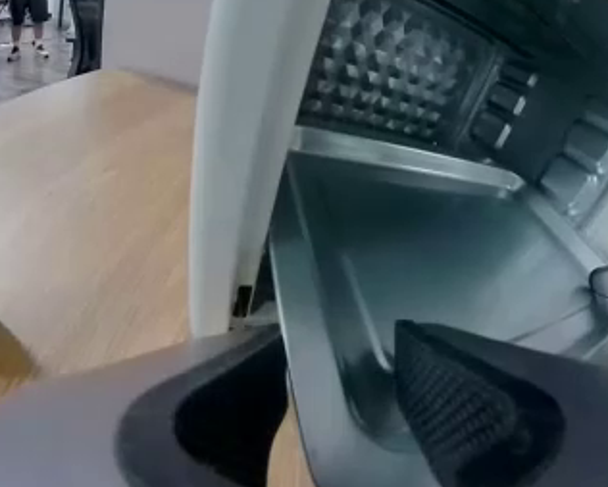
Prompt: What's the additional depth of the spot at column 381, row 195 compared with the spot at column 314, row 25?
Response: 11.0 cm

Prompt: Guess how far the spot at column 447, row 253 is from the lens.
Response: 15.5 cm

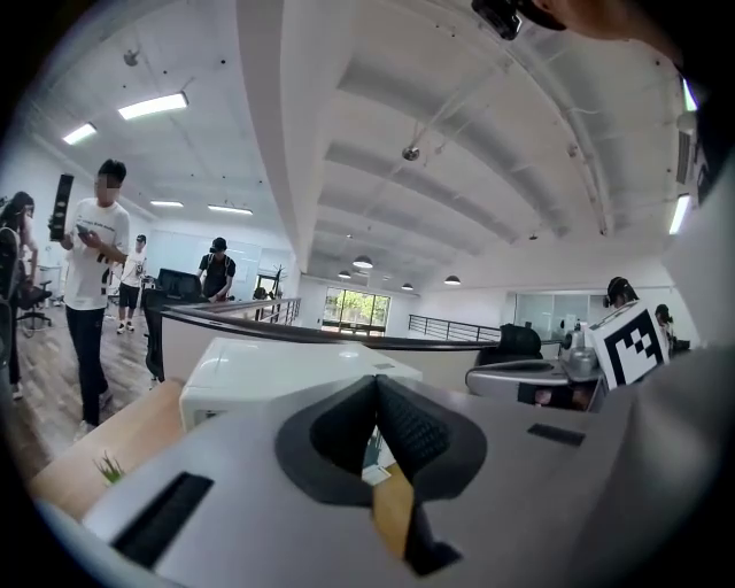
Prompt: Guess how far the spot at column 450, row 198 is from the lens.
Response: 322.7 cm

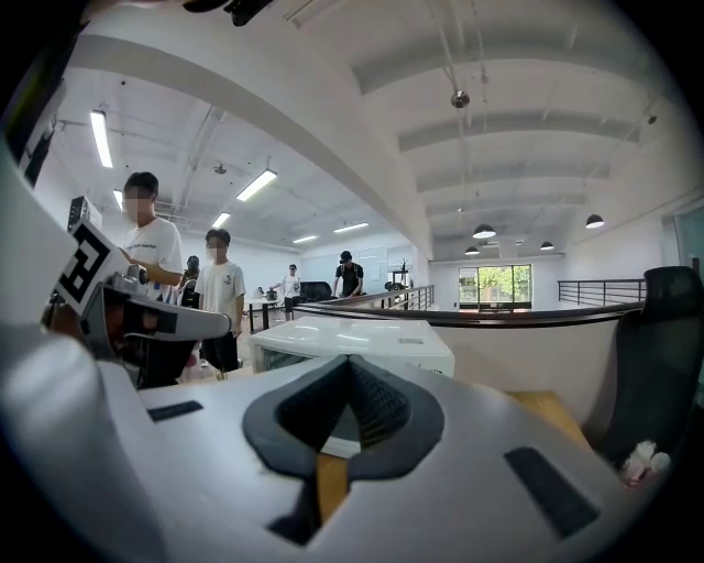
Prompt: Guess how far the spot at column 336, row 335 is from the lens.
Response: 35.2 cm

